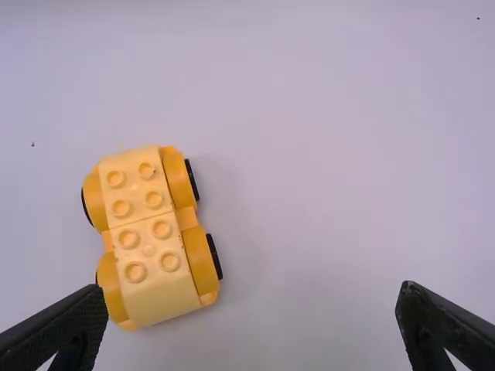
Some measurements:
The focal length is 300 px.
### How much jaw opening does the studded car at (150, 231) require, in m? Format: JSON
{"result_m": 0.051}

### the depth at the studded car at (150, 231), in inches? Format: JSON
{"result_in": 5.8}

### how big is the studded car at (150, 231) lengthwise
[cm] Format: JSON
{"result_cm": 9.0}

